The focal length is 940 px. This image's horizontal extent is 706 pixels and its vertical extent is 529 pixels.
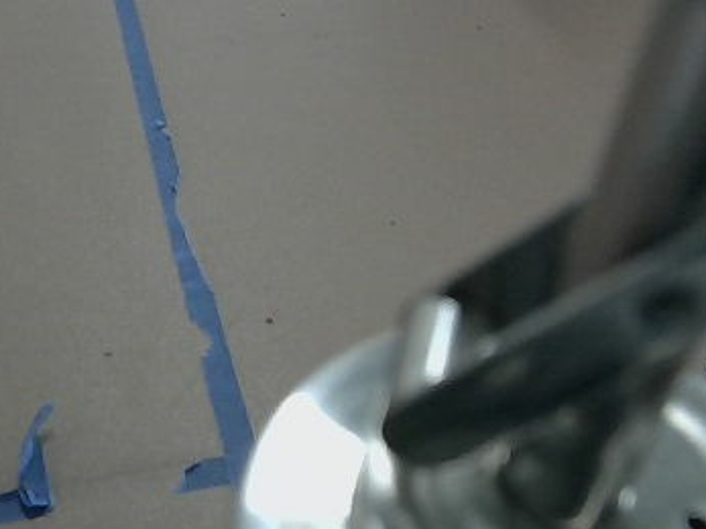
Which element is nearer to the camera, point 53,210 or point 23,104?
point 53,210

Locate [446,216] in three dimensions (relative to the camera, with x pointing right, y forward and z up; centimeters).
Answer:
(3.7, 37.5, 1.9)

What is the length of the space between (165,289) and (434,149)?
0.466 ft

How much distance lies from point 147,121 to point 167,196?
0.052 m

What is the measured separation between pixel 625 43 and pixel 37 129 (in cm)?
29.8

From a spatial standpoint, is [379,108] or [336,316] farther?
[379,108]

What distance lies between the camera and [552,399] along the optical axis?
14.9cm

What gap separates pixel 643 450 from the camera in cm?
17.0

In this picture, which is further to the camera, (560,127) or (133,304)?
(560,127)

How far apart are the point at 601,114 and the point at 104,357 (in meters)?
0.262

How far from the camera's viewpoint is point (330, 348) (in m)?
0.313

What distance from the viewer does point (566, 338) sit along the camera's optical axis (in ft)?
0.476

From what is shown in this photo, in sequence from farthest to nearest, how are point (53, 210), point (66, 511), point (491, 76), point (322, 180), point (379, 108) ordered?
point (491, 76) → point (379, 108) → point (322, 180) → point (53, 210) → point (66, 511)

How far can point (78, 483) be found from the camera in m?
0.262

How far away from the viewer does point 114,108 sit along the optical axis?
40.3 cm

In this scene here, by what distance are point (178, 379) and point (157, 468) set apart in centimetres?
3.5

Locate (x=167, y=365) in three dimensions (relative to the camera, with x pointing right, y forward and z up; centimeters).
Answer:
(-6.0, 29.9, -3.2)

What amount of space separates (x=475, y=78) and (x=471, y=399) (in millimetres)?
324

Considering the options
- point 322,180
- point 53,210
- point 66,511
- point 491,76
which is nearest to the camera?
point 66,511

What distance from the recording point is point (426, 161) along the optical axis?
401 mm

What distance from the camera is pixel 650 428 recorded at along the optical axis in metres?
0.161

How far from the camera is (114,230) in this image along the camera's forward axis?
34.5 centimetres

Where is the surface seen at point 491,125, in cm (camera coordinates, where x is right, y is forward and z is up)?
(6.1, 42.8, 6.2)
